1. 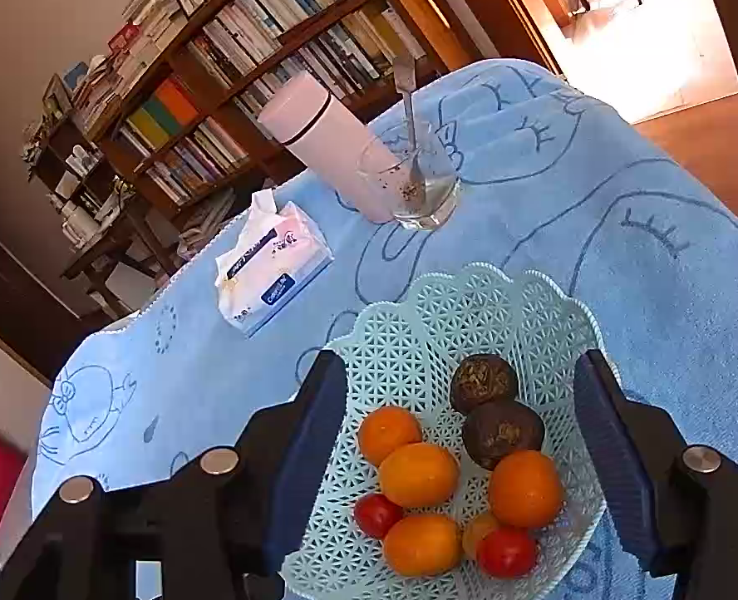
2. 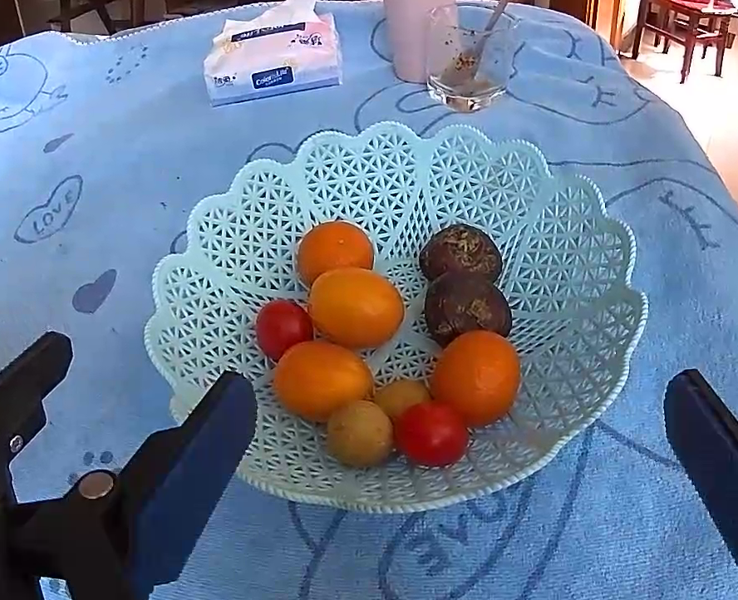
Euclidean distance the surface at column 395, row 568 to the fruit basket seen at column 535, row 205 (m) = 0.189
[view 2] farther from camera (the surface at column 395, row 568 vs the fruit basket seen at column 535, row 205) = fruit basket seen at column 535, row 205
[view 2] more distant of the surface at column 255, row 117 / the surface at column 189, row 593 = surface at column 255, row 117
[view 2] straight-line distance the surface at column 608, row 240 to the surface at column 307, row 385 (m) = 0.147
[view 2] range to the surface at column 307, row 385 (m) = 0.204
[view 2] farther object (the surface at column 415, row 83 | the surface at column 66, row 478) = surface at column 415, row 83
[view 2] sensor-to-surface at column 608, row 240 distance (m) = 0.214
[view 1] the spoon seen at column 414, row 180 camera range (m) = 0.412
